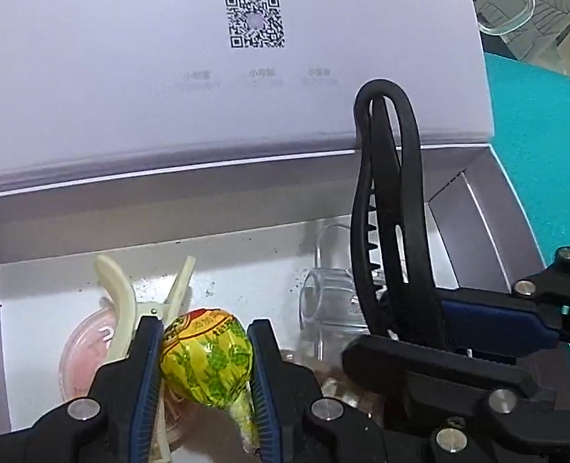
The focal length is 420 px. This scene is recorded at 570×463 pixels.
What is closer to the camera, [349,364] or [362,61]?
[349,364]

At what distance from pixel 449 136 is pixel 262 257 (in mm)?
94

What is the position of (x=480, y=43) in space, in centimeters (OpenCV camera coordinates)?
(9.3, -8.2, 16.2)

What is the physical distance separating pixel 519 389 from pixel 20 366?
163mm

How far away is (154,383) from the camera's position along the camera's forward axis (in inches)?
3.61

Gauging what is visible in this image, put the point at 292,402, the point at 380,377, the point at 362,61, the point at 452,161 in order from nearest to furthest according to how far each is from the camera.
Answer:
the point at 292,402 < the point at 380,377 < the point at 362,61 < the point at 452,161

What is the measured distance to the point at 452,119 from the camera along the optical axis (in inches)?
6.24

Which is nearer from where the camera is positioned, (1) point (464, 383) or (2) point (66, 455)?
(2) point (66, 455)

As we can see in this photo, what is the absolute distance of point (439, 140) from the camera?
158 millimetres

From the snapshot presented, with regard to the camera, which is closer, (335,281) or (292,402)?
(292,402)

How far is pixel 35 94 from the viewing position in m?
0.10

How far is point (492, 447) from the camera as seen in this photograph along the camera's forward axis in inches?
2.94

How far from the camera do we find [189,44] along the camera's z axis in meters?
0.12

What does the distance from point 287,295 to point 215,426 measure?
0.06 m

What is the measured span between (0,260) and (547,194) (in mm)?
324

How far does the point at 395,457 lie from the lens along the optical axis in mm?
72

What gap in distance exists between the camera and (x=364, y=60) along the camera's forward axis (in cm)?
13.9

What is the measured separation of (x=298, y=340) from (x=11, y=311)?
0.12m

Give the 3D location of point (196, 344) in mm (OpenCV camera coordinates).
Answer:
(-22, 29, 101)

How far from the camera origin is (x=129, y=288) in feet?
0.46

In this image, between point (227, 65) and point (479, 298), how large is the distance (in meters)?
0.10

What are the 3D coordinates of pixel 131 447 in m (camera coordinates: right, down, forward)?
(-0.027, 0.042, 0.068)

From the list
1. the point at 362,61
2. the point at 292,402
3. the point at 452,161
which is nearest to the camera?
the point at 292,402
